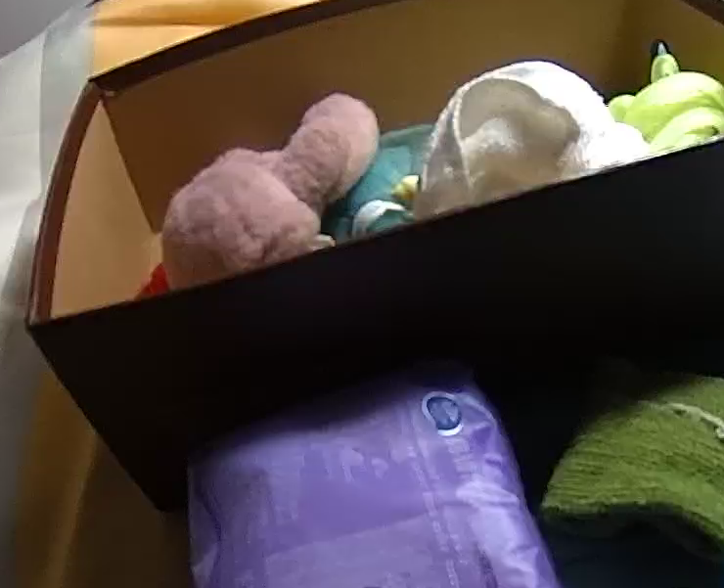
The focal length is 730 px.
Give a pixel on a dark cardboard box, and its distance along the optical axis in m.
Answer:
[478,286], 0.228 m

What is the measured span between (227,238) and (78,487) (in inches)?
5.37

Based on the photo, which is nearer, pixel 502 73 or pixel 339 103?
pixel 502 73

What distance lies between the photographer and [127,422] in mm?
244

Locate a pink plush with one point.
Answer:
[268, 198]

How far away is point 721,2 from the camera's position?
315 mm

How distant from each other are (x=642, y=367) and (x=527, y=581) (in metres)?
0.13

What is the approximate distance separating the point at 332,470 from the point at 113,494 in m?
0.14

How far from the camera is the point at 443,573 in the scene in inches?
7.01

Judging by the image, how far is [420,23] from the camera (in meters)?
0.39

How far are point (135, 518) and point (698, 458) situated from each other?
8.76 inches

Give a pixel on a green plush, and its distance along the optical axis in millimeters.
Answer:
[679,100], 320 millimeters

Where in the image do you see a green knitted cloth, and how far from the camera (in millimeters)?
(655,462), 220 millimeters

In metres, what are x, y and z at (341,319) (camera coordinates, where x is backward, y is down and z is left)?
(-0.223, 0.008, 0.006)

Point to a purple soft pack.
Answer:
[410,560]

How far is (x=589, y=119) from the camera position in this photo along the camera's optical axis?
0.901ft

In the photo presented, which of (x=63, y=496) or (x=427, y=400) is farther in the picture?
(x=63, y=496)

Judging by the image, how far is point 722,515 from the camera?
0.21 metres

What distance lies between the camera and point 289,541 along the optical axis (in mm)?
191

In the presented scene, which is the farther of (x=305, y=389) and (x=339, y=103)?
(x=339, y=103)

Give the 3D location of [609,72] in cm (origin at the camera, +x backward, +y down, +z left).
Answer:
(-42.8, -14.4, -14.7)

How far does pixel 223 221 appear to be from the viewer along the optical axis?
0.929ft
